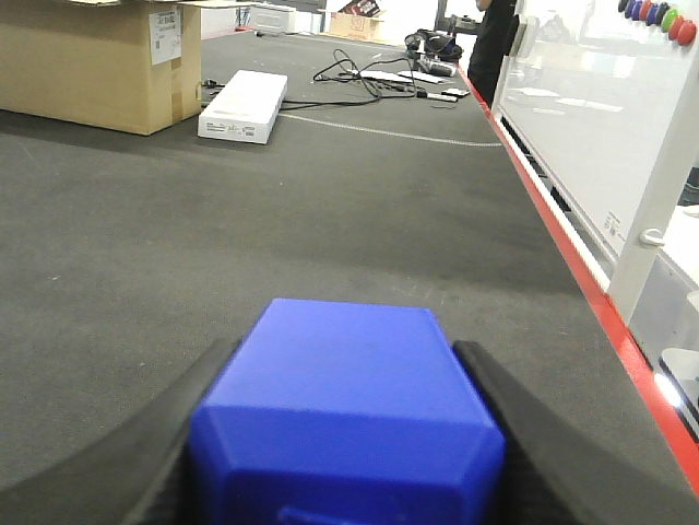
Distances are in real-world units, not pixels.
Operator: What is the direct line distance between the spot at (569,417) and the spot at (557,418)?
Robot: ~17.4 inches
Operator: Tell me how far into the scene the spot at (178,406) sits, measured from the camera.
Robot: The depth is 3.5 inches.
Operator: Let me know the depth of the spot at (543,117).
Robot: That's 48.1 inches.
